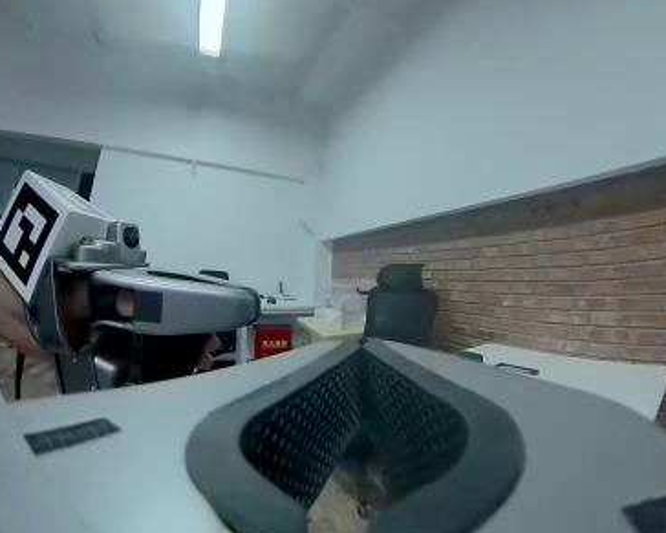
Measured from the camera, the spot at (x=447, y=169) is 1.4 m away.
From the lens, the spot at (x=300, y=59) is about 2.3 m away.
Along the camera's viewing axis, the spot at (x=425, y=286) is 1.7 m out.
The distance from the camera to the spot at (x=220, y=163) comes out to 2.8 m.
